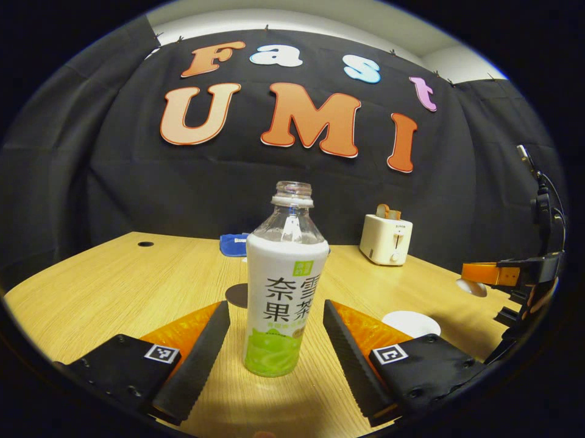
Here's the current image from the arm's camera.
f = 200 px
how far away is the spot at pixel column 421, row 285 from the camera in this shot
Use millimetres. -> approx. 424 mm
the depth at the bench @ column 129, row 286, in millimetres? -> approx. 271 mm
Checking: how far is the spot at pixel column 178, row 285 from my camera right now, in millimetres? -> approx. 335 mm
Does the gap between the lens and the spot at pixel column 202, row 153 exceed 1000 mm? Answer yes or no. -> no
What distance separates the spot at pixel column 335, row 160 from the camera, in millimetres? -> approx. 703 mm
